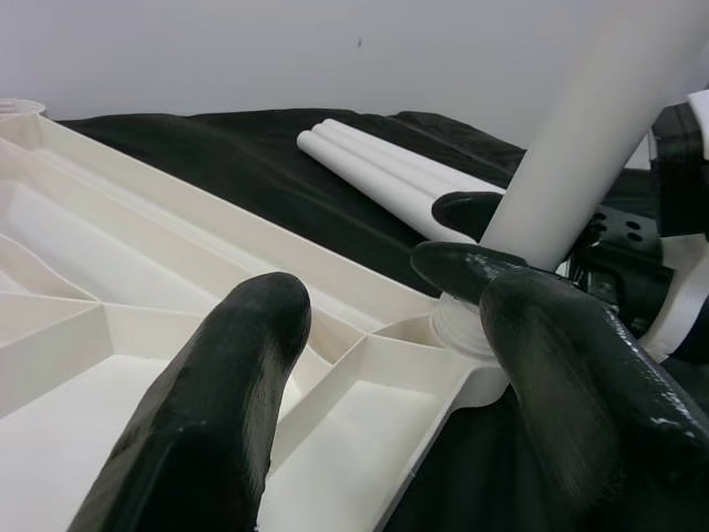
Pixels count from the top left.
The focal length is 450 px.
Estimate the distance from the camera to the surface at (469, 195). [centimetres] Digits only.

24

What is the distance between the camera and the surface at (356, 236), in centimetres? Digits only.

41

Let me know whether the surface at (379, 358) is farther from the camera than 29 centimeters.

No.

More than 40 centimeters between the camera and the surface at (533, 223)?

No.

I need to know: is the surface at (216, 334) over 10 centimeters from the camera?

No.

Looking at this photo, is the surface at (469, 370) or the surface at (600, 171) farther from where the picture was taken?

surface at (469, 370)

In three-dimensional space, how far apart are the surface at (469, 370) and the surface at (216, 334), in centimetres? Digits only.

15

